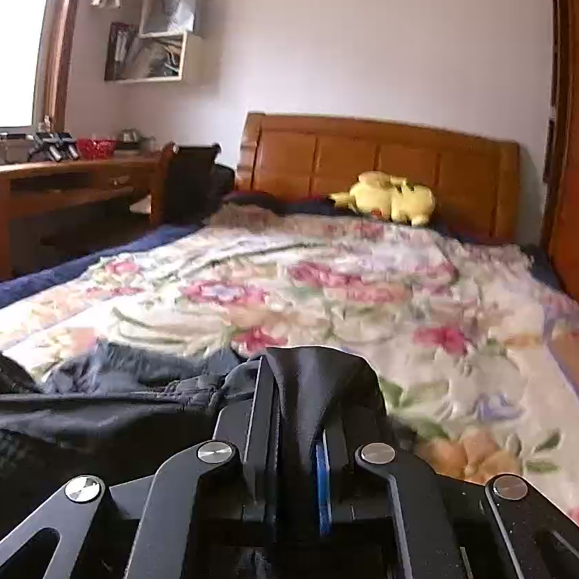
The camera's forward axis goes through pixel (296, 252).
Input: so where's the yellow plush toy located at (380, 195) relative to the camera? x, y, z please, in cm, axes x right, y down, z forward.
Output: (37.0, -29.2, 185.7)
